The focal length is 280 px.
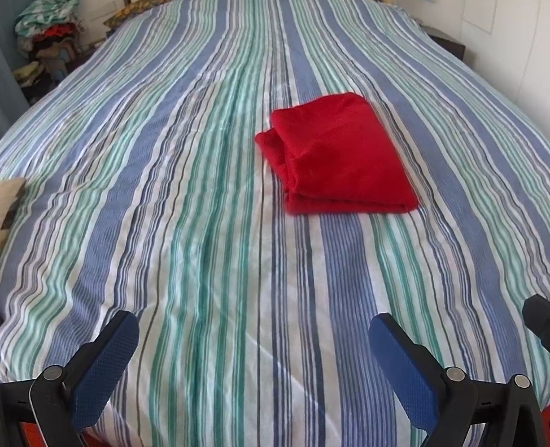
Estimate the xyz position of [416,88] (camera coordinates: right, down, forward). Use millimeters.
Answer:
(370, -346, 580)

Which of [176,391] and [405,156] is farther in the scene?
[405,156]

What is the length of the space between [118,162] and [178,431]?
0.43 m

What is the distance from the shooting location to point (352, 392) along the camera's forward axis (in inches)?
8.35

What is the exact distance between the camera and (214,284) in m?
0.28

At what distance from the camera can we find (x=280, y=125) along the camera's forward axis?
0.41 metres

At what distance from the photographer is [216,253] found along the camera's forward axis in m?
0.30

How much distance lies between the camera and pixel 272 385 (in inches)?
8.56

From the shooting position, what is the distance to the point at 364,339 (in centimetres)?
24.4

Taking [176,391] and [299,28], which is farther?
[299,28]

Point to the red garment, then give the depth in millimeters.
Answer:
[339,162], 354 millimeters

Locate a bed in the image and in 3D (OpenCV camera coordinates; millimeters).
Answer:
(211,216), at (-79, -10, 341)

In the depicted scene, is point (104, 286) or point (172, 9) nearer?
point (104, 286)

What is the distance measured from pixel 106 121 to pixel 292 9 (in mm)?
1105

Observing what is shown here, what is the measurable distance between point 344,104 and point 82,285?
19.60 inches

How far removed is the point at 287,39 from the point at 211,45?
29.4cm

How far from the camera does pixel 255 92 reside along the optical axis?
55.0 cm

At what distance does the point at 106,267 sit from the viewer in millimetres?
291

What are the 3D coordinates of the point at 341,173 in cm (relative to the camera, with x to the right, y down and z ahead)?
(8.5, -6.4, 34.4)
